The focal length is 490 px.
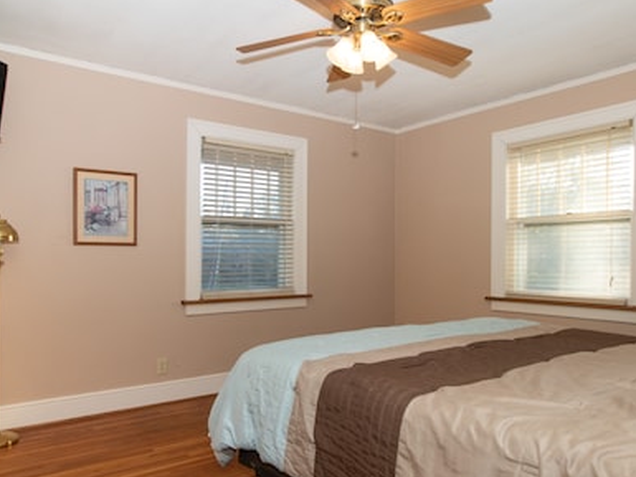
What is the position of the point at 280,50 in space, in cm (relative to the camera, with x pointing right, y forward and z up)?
(-26, 330, 120)

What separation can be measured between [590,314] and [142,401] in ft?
11.1

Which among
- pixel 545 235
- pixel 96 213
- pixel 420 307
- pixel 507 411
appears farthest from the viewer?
pixel 420 307

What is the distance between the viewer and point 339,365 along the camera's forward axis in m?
1.91

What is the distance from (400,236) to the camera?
5.20 m

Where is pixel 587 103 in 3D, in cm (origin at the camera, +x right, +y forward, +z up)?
(195, 392, 97)

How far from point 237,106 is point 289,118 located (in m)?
0.53

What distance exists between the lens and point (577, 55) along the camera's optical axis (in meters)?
3.53

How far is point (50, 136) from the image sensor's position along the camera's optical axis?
127 inches

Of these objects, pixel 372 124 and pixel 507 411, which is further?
pixel 372 124

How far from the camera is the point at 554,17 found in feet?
9.81

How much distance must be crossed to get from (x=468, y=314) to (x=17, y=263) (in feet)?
12.0

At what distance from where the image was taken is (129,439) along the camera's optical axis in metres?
2.84

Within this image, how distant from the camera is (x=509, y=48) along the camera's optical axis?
3399mm

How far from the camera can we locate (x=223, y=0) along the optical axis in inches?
106

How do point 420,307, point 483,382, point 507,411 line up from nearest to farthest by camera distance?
1. point 507,411
2. point 483,382
3. point 420,307

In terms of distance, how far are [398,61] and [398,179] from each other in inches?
72.0

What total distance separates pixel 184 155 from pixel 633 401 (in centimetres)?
325

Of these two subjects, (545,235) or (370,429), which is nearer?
(370,429)

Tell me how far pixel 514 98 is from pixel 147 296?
336cm

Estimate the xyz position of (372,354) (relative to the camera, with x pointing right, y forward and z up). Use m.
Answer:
(0.23, 2.10, -0.50)

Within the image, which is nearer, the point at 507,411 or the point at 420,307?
the point at 507,411

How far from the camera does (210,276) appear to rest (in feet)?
13.1
